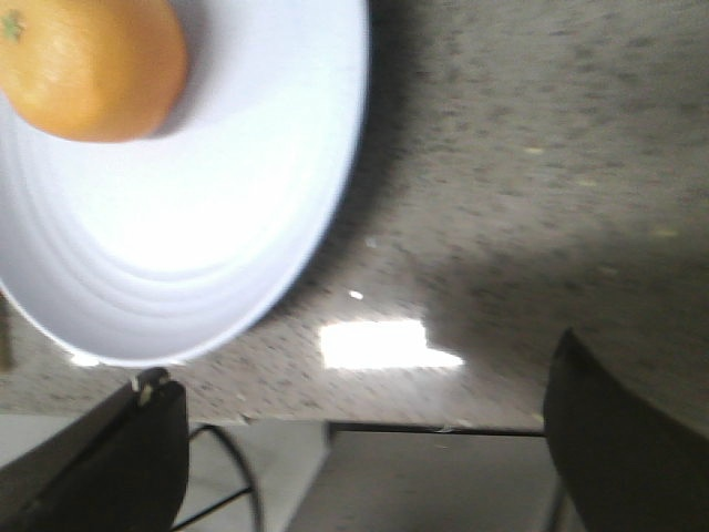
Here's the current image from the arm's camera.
If the frame stays fixed, which way must the picture move to put the plate located at x=149, y=248 in the centre, right or left?
Answer: right
Which way, left or right, should you tell someone standing in front of the camera and facing it to turn so the plate located at x=149, y=248 is straight ahead?
Answer: right
